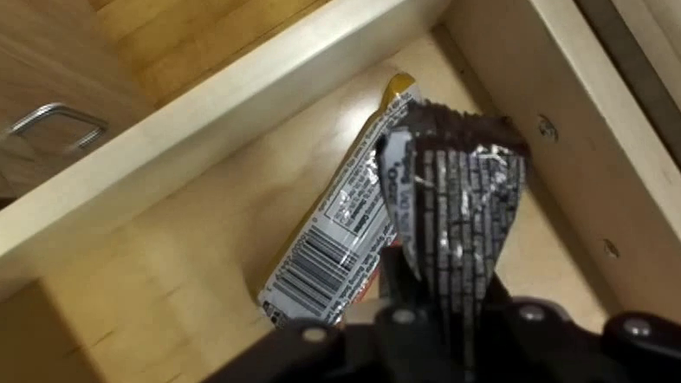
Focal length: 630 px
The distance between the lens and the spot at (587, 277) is 0.30 m.
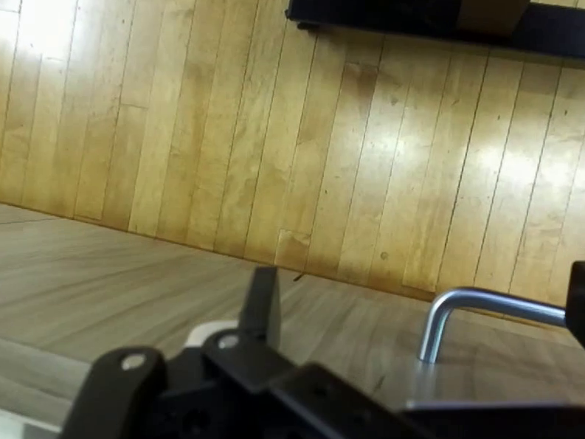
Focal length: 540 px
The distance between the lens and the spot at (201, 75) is 0.99 m.
